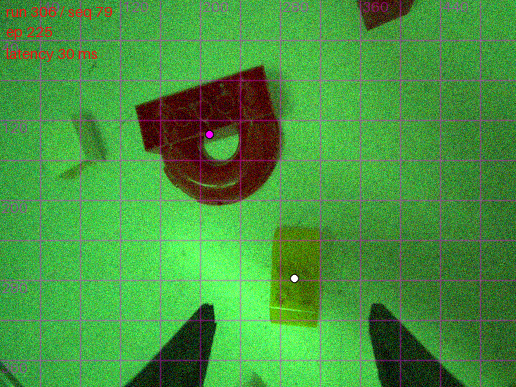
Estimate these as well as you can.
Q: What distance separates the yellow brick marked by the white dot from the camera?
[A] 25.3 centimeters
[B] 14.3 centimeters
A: B
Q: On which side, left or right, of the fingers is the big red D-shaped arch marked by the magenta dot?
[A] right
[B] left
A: B
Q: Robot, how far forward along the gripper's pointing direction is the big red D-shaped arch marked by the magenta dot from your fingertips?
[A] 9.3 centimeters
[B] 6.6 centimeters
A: A
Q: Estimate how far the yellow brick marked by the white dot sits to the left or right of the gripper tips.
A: 0.2 centimeters to the right
